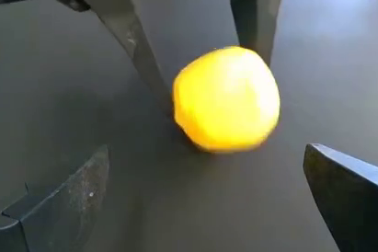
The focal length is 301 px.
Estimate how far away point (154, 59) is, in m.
0.15
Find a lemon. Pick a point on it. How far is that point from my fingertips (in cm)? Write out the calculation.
Where the fingertips would meet: pixel (213, 162), depth ≈ 10.9 cm
Lemon: pixel (225, 98), depth ≈ 13.1 cm
Forward = object depth - fingertip depth = 13.1 - 10.9 = 2.2 cm
Right of the fingertips ≈ 0.8 cm
Down from the fingertips ≈ -2.4 cm
Total distance = √(forward² + right² + down²) = √(2.2² + 0.8² + (-2.4)²) = 3.4 cm
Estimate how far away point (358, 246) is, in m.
0.08
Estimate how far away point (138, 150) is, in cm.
17.3
